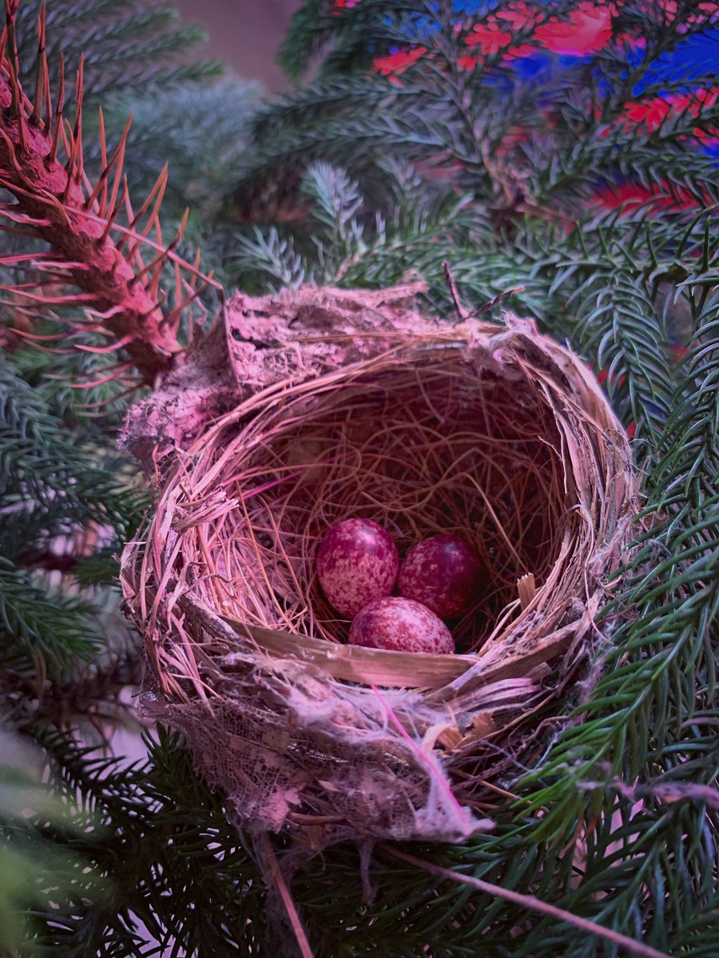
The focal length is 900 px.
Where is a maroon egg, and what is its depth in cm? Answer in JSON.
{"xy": [401, 627], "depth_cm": 18.6}
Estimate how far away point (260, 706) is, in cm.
14.6
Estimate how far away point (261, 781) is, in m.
0.142
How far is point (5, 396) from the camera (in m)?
0.202
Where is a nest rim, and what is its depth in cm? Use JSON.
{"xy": [390, 670], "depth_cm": 14.8}
